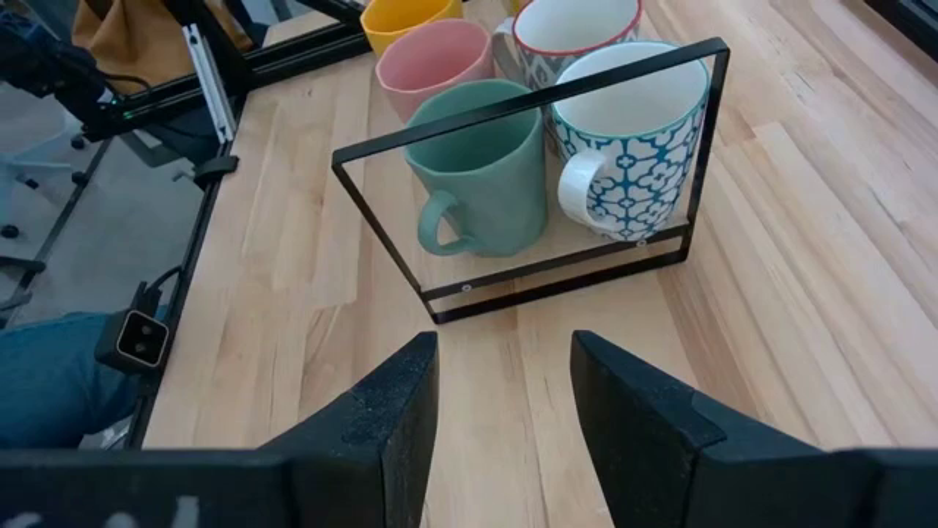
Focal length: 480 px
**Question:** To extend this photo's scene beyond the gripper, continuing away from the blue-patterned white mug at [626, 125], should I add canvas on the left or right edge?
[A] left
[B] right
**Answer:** [A] left

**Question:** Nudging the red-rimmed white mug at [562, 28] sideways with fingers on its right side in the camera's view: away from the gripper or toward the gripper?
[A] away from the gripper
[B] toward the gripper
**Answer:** [B] toward the gripper

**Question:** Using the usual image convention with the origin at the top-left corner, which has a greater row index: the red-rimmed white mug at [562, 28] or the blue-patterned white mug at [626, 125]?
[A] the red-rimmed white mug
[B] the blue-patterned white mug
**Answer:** [B] the blue-patterned white mug

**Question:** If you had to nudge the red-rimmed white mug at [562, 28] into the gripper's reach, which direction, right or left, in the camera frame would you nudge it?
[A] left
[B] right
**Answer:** [A] left

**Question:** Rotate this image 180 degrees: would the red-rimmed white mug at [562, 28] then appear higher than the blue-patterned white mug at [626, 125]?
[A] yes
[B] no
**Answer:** [B] no

